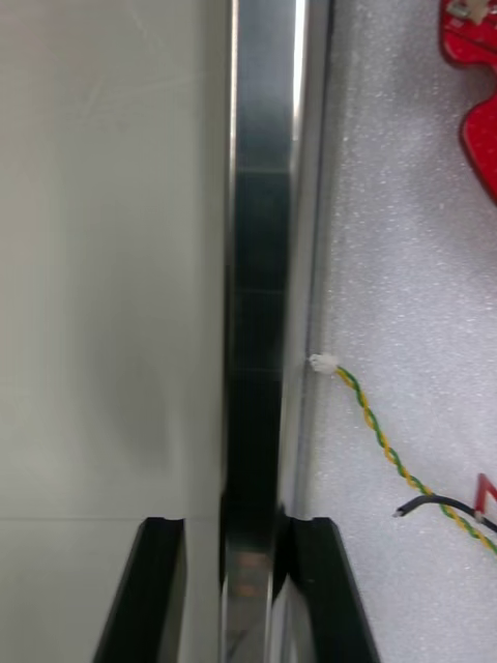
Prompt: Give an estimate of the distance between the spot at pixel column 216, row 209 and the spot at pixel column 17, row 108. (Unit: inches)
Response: 1.9 inches.

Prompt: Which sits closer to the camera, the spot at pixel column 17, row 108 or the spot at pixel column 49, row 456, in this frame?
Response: The spot at pixel column 17, row 108.

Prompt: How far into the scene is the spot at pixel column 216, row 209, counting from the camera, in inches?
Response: 3.7 inches.

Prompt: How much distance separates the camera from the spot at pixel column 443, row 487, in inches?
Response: 4.3 inches.

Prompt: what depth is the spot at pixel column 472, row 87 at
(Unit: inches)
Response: 3.2 inches.

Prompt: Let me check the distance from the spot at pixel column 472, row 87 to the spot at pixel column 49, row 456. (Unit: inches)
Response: 5.4 inches.

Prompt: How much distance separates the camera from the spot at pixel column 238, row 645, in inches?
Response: 3.9 inches.

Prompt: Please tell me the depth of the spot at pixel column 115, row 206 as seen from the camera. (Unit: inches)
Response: 3.7 inches.

